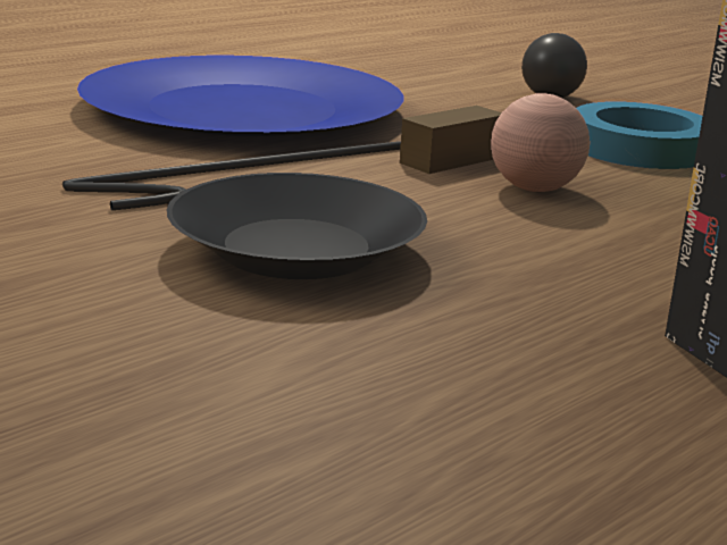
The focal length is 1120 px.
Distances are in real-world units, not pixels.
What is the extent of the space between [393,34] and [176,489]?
0.95 meters

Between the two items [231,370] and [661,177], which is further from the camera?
[661,177]

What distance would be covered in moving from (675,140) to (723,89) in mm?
337

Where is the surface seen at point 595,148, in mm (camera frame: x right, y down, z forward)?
(178, -95, 860)

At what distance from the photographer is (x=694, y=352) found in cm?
54.5

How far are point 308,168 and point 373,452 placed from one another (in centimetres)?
38.0

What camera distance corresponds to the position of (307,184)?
27.68 inches

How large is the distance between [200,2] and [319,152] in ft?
2.25

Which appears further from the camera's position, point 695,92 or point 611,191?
point 695,92

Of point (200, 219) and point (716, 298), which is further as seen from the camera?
point (200, 219)

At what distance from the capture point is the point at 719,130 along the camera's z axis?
20.18 inches

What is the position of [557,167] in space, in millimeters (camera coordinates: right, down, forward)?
(128, -69, 741)

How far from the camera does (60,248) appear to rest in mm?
634

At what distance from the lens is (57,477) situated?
0.42 m

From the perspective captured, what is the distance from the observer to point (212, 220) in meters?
0.66

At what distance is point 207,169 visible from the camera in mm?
774

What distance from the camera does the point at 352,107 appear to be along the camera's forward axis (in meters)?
0.94
